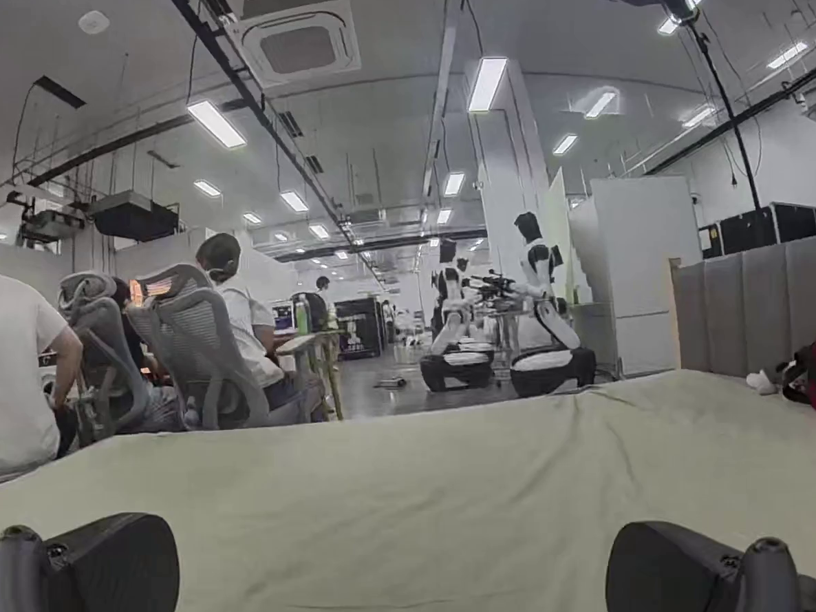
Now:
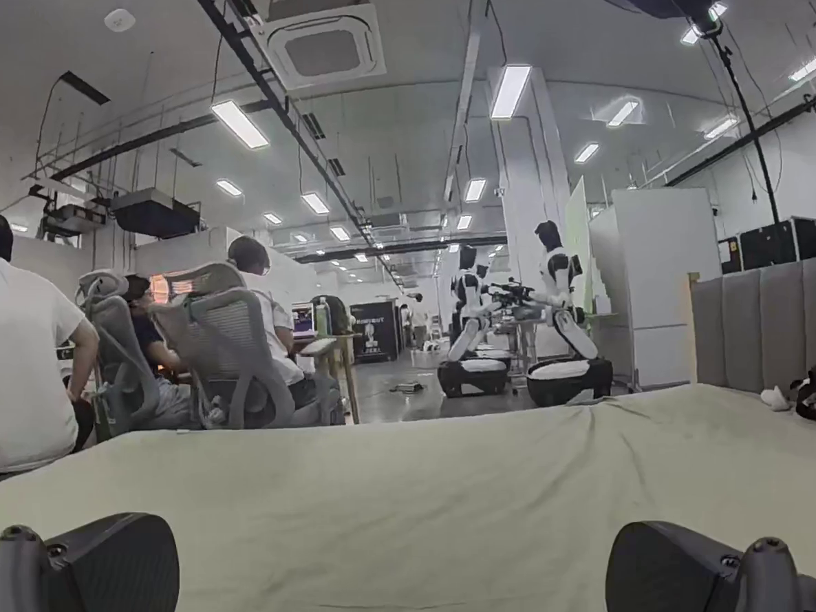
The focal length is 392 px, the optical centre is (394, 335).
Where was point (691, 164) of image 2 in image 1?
[670, 153]
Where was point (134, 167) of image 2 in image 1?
[111, 170]
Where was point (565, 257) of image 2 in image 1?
[545, 248]
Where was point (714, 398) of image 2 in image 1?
[699, 384]
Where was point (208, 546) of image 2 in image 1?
[189, 550]
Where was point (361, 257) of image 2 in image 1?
[341, 254]
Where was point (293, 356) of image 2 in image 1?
[272, 355]
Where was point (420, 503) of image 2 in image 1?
[403, 498]
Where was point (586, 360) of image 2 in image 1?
[569, 350]
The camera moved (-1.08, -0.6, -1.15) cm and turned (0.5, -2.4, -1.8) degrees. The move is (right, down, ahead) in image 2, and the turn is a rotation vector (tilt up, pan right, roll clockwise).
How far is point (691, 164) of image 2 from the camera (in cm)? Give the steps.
Match in image 1: (670, 153)
Lens distortion: too large to triangulate
Depth ≈ 643.2 cm
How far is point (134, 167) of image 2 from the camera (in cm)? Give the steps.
Match in image 1: (111, 170)
Lens distortion: too large to triangulate
Depth ≈ 633.0 cm
